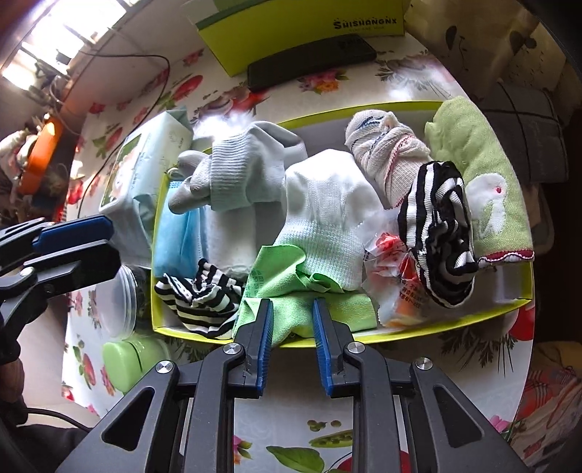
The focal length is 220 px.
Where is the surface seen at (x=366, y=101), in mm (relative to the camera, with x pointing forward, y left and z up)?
(174, -73, 141)

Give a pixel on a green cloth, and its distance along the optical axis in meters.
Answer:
(287, 295), 0.125 meters

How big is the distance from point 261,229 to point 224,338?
0.272ft

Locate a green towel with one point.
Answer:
(480, 167)

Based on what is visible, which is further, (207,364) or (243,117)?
(243,117)

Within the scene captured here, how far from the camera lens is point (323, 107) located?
18.7 centimetres

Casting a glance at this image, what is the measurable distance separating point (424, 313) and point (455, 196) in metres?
0.063

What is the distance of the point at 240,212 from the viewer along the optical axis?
159 millimetres

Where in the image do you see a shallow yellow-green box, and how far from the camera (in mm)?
[400,337], 101 mm

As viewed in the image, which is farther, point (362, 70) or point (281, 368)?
point (362, 70)

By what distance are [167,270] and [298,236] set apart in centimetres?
11.2

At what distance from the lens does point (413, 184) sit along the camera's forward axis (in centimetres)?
9.7

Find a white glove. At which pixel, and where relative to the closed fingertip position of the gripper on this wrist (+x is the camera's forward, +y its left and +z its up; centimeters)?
(327, 218), offset (-1.5, -1.8, 5.1)

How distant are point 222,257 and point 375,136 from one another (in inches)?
5.15

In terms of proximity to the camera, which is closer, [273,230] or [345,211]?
[345,211]

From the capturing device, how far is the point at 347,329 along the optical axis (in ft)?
0.302

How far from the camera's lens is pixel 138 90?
1.219ft

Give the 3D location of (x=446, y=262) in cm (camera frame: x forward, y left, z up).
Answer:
(8.3, -7.0, -0.7)

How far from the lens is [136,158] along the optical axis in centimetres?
16.6

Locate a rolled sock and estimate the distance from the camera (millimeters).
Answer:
(386,156), 115 millimeters

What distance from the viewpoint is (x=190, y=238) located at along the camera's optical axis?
0.169m

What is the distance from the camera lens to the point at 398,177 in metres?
0.113
